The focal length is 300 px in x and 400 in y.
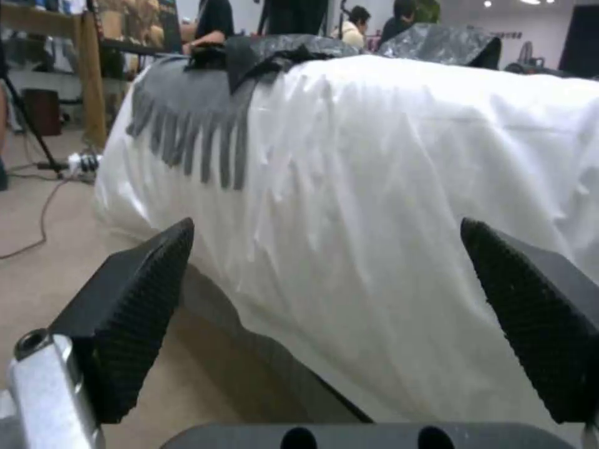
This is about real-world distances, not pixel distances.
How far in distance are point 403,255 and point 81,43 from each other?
9.412 ft

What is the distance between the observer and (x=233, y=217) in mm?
483

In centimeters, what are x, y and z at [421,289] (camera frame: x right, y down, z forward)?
(11.5, 4.7, 29.1)

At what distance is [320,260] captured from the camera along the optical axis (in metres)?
0.36

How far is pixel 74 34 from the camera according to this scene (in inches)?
96.16

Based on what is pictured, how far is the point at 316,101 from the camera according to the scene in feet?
1.22

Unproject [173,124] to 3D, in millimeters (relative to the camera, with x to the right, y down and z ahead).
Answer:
(-251, -147, 602)

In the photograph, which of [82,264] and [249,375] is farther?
[82,264]

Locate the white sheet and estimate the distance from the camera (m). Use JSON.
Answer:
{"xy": [375, 186], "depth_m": 0.319}

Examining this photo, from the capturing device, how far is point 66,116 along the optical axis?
292.4 cm

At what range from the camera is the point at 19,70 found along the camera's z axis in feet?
8.06

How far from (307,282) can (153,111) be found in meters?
0.49

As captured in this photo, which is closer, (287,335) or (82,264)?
(287,335)

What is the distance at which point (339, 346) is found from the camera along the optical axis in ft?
1.19

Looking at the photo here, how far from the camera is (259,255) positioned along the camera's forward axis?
1.417 ft

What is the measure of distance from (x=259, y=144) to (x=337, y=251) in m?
0.17

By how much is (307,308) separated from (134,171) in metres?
0.57

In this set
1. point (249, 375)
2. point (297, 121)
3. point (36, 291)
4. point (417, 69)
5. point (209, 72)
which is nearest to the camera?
point (417, 69)
